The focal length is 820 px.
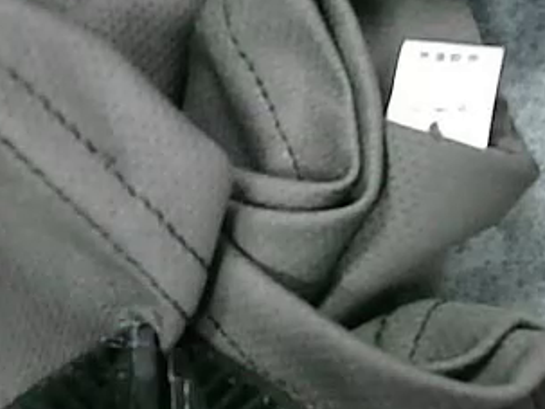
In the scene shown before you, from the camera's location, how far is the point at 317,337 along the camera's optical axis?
0.124 metres

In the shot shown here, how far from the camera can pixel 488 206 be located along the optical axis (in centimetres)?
13.5

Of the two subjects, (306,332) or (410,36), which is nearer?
(306,332)

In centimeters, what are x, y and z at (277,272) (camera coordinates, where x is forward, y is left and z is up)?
(12.9, -0.1, -1.1)

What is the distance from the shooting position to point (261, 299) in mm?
126

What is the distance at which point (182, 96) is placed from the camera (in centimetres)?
14.2

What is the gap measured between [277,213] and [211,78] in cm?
2.8

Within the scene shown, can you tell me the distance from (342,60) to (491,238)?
0.044 meters

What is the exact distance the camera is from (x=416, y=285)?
0.139 m

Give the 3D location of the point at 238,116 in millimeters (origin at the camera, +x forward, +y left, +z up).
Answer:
(136, 6, 15)

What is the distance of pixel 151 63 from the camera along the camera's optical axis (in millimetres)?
136

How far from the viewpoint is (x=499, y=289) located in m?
0.151

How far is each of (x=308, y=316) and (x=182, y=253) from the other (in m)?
0.021

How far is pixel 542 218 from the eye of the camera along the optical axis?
153mm

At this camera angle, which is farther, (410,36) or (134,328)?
(410,36)

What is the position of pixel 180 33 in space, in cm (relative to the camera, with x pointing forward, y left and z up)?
(13.8, 1.6, 2.9)

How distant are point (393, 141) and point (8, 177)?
60mm

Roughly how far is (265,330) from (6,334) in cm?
3.9

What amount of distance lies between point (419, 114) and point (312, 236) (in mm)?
29

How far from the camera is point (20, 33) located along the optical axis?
0.387ft
